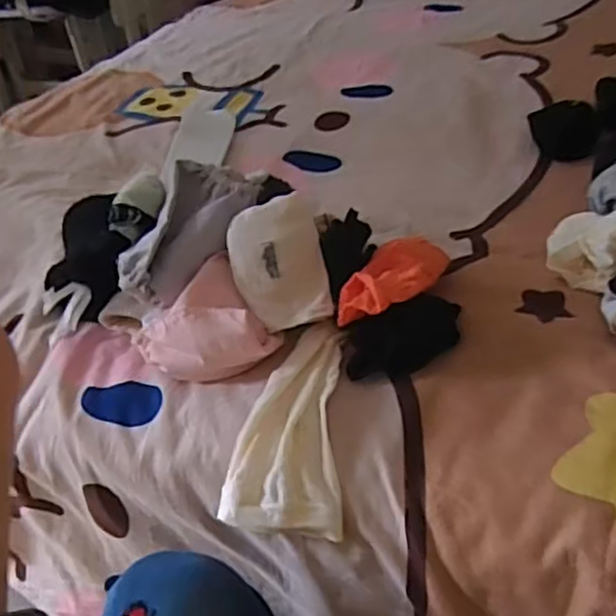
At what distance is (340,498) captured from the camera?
0.452m

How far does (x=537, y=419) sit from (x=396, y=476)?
0.336 ft

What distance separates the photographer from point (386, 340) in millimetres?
503

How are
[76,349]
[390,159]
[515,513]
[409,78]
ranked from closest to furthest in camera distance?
[515,513]
[76,349]
[390,159]
[409,78]

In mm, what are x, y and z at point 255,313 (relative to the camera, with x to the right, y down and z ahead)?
(-41, 4, 531)

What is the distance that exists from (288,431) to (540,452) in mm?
163

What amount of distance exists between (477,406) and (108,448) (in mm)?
267

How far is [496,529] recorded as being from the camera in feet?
1.403

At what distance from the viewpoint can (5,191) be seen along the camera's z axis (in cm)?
79.0

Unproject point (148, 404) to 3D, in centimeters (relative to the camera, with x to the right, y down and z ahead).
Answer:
(-12.1, 7.3, 52.4)

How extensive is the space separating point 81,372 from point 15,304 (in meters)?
0.126

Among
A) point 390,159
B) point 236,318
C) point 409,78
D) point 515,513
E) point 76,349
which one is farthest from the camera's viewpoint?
point 409,78

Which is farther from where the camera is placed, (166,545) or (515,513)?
(166,545)

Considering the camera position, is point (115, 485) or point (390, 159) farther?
point (390, 159)

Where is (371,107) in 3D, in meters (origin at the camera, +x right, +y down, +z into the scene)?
(0.078, -0.248, 0.873)

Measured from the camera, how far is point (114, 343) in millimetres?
581

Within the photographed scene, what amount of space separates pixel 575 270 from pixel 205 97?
0.555 meters

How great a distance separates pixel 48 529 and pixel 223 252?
284 millimetres

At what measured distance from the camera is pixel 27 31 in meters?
2.058

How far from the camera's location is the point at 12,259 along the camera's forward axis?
688 millimetres

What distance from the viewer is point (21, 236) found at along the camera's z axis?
705 millimetres

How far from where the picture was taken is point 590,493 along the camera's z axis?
0.432m
